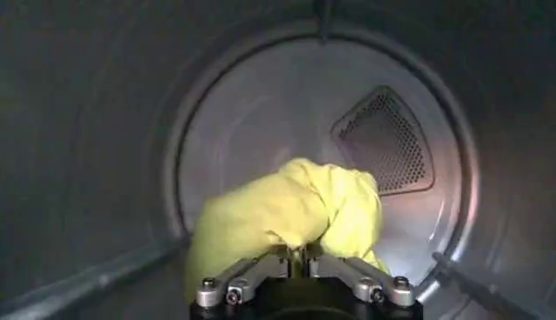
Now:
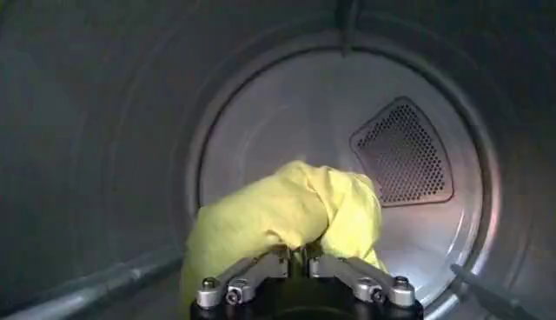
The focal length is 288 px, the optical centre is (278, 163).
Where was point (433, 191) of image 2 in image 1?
[414, 180]
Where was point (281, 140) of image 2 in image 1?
[261, 132]
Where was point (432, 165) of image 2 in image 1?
[413, 154]
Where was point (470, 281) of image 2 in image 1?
[451, 268]
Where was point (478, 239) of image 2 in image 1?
[458, 226]
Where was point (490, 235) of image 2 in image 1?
[469, 222]
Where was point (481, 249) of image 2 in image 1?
[461, 236]
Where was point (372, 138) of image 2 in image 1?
[353, 128]
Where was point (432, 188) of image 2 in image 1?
[413, 176]
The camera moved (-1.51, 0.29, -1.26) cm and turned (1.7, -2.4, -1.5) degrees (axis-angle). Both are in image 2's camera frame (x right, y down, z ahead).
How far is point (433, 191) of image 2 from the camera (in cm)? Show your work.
Match in image 1: (414, 180)
Lens distortion: small
Corrected for the turn = (414, 180) rotated by (-1.7, 2.4, 1.5) degrees = (429, 193)
Disparity in x = 429 - 433 = -4 px, too small to triangulate
Estimated depth ≈ 58.7 cm
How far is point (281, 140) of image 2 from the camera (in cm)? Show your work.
Match in image 1: (261, 132)
Lens distortion: small
Corrected for the turn = (261, 132) rotated by (-1.7, 2.4, 1.5) degrees = (274, 140)
Disparity in x = 274 - 281 = -7 px, too small to triangulate
Estimated depth ≈ 65.1 cm
